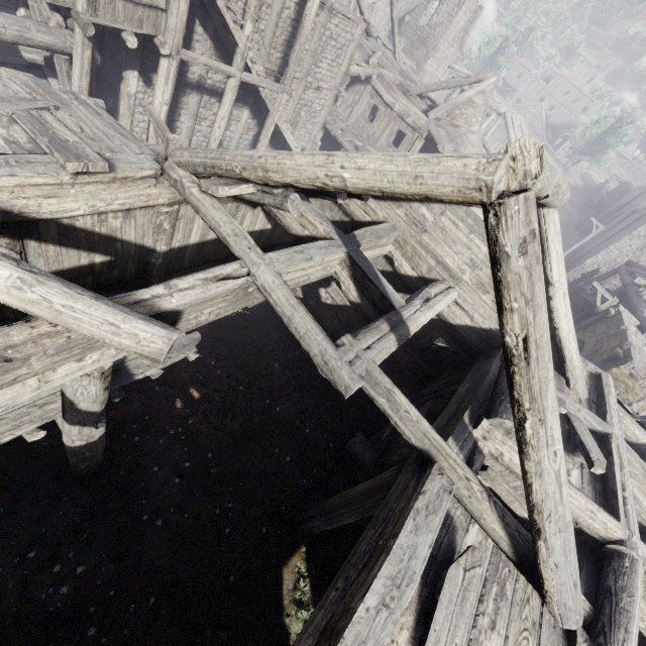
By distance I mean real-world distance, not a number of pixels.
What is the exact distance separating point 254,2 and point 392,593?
14.8 metres

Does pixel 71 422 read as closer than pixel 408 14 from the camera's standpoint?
Yes

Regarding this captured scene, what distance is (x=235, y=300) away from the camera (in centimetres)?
493

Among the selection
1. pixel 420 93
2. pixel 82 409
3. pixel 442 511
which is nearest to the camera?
pixel 442 511

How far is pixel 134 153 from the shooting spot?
202 inches

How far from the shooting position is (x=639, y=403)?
1201cm

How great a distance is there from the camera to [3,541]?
592 centimetres

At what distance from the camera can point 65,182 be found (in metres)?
4.40

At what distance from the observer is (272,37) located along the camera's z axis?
13375 mm

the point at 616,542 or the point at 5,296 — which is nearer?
the point at 5,296

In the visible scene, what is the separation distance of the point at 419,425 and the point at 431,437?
0.23 m

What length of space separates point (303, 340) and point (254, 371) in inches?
228

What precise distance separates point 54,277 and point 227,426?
653cm

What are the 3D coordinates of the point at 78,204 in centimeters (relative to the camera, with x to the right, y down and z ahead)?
(-358, -173, 472)

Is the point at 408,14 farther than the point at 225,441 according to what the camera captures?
Yes

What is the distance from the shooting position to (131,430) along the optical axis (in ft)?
25.7

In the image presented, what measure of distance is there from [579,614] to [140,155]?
8.71 metres

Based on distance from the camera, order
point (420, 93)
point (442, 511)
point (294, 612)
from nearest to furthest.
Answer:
point (442, 511) < point (294, 612) < point (420, 93)

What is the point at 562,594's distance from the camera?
12.5 feet

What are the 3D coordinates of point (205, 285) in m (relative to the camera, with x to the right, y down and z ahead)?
(-1.57, -0.50, 4.30)

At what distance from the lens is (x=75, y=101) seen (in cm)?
575

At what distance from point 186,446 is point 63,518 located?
8.34ft

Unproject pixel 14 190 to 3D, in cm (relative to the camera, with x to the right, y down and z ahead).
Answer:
(-391, -168, 409)
